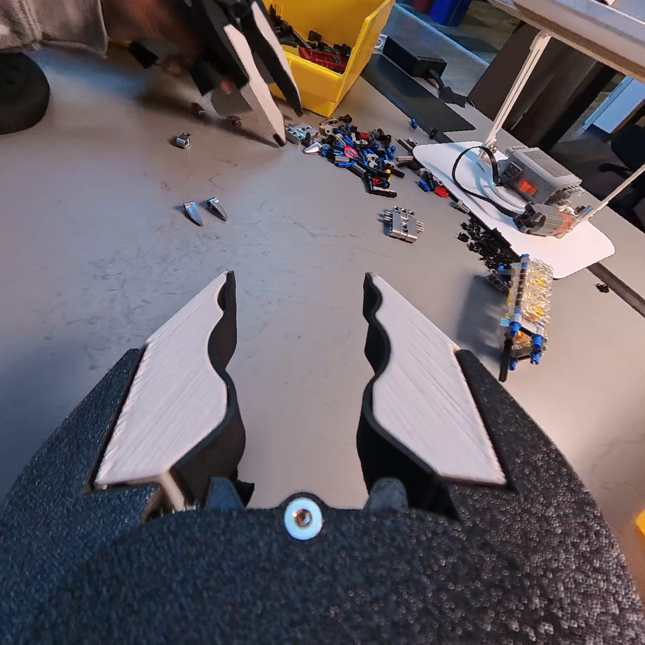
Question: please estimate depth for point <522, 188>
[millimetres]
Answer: Approximately 376 mm.

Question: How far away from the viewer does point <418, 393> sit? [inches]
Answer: Roughly 3.2 in.

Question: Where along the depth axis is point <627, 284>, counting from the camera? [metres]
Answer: Roughly 0.365 m from the viewpoint.

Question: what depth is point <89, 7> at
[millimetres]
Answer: Around 239 mm.

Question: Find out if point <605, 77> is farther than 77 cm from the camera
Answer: yes

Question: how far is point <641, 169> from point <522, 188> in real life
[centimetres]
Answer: It comes to 9.3 cm.

